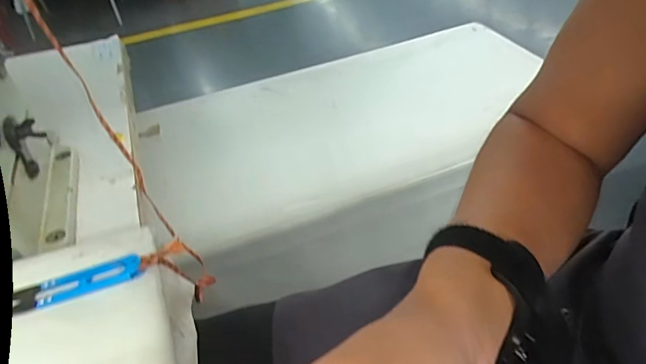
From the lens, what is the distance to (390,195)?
72.3 centimetres

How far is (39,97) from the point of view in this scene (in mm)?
492

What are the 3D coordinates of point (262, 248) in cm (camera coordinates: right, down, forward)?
(-8.9, 9.8, 67.5)

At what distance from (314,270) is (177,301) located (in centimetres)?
36.8

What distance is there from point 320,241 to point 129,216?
1.168 feet

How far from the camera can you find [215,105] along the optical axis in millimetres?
920

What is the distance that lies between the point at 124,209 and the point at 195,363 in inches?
6.30

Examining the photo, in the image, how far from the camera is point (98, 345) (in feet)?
0.929

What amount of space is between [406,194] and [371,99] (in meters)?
0.308

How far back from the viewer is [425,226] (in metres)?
0.779

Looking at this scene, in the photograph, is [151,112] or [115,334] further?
[151,112]

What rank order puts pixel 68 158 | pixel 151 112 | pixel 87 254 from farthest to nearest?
pixel 151 112 → pixel 68 158 → pixel 87 254

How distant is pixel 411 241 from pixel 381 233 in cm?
6.0

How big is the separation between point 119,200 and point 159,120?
0.484 m

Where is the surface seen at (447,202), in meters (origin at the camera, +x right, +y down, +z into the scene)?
(0.208, 0.035, 0.770)

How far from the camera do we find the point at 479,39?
108.4cm

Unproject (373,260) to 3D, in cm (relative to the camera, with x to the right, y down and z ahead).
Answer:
(8.4, 13.1, 76.8)

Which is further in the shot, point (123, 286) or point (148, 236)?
point (148, 236)

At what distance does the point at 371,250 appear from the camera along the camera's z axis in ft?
2.492

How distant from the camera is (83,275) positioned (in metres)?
0.321

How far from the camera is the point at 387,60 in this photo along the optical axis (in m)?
1.011

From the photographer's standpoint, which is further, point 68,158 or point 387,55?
point 387,55

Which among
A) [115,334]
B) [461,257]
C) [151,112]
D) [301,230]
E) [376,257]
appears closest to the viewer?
[461,257]
